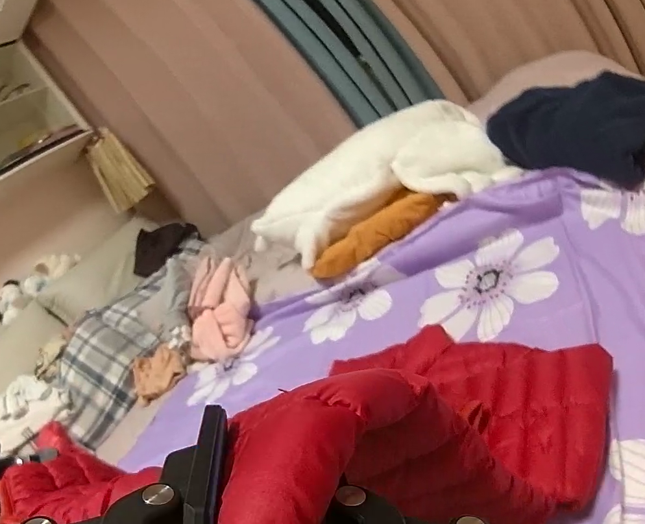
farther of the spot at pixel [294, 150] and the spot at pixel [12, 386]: the spot at pixel [294, 150]
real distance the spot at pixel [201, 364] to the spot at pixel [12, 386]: 62.9 cm
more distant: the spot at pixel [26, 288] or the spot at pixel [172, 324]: the spot at pixel [26, 288]
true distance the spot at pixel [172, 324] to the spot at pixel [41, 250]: 110.2 cm
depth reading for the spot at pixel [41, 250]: 153.1 cm
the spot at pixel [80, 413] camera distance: 91.9 cm
